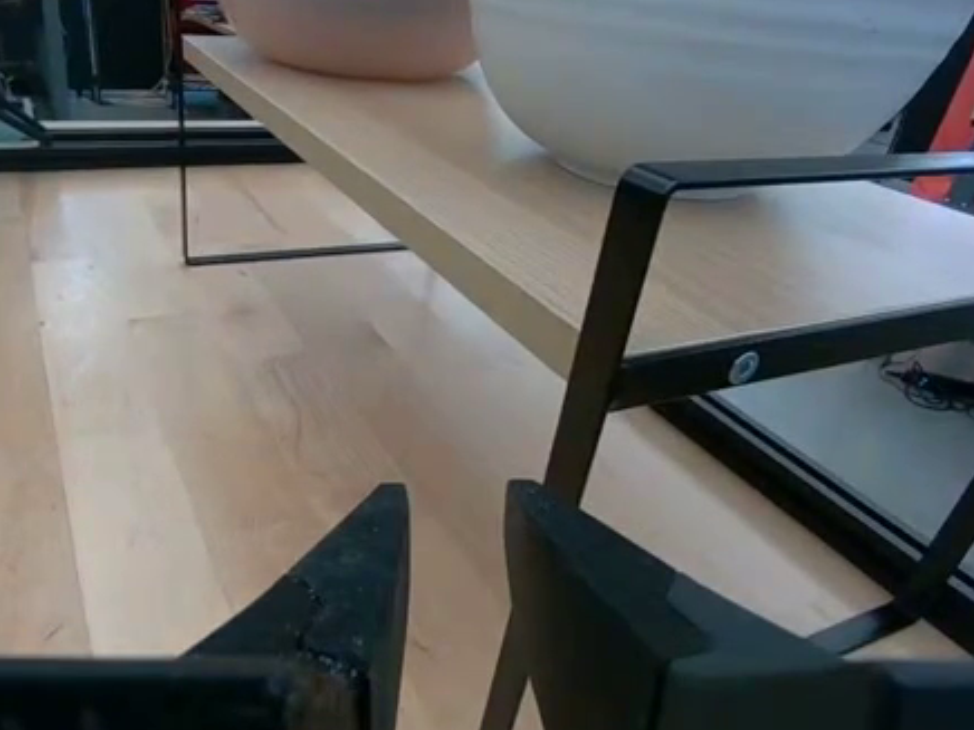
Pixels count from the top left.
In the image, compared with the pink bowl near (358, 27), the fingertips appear lower.
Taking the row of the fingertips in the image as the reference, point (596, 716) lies below it.
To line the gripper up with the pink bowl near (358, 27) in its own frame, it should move 22 mm to the left and 93 mm up.
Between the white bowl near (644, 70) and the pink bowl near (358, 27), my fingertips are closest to the white bowl.
